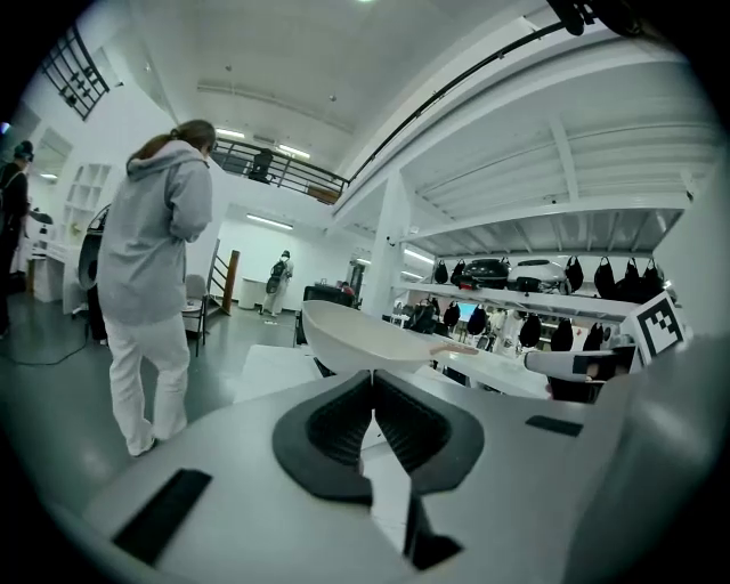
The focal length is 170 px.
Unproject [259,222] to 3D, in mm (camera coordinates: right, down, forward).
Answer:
(-2815, -1733, 3925)

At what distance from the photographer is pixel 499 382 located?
635mm

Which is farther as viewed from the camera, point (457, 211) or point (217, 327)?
point (457, 211)

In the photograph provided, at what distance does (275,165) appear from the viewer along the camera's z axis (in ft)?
11.069

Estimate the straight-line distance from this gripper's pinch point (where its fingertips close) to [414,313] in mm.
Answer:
1769

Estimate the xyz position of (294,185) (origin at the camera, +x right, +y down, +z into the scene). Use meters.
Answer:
(-1.794, -2.581, 3.721)

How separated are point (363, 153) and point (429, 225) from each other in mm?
3330

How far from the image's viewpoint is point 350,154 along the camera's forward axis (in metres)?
4.883

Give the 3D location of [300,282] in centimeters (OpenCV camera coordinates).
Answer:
(-182.3, -18.6, 454.1)

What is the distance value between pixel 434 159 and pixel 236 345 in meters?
3.160

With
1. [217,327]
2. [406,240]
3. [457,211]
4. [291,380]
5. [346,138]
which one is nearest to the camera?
[291,380]

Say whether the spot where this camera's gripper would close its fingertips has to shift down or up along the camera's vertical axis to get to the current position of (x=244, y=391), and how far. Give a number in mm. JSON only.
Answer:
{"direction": "down", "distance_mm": 188}

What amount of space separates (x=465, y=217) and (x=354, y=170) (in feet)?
13.512

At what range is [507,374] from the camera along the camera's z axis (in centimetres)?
73.1

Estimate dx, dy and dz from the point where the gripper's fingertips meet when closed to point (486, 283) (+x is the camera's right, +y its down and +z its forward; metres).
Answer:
(0.678, -0.086, 0.767)

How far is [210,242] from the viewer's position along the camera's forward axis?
167.3cm

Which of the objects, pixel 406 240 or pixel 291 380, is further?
pixel 406 240

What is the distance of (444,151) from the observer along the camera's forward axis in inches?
49.25

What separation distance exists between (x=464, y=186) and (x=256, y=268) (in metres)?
4.733

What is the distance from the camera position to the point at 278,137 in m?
4.660

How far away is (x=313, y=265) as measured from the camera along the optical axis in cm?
468.1

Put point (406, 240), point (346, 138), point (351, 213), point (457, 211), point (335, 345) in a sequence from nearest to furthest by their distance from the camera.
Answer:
point (335, 345) → point (406, 240) → point (457, 211) → point (351, 213) → point (346, 138)

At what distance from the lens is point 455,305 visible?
1613 mm

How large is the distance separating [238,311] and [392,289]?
138.26 inches

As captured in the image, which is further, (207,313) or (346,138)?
(346,138)

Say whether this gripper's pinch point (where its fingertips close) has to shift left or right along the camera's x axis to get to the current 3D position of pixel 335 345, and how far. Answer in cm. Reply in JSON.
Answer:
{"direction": "left", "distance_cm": 5.8}

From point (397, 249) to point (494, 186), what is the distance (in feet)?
5.428
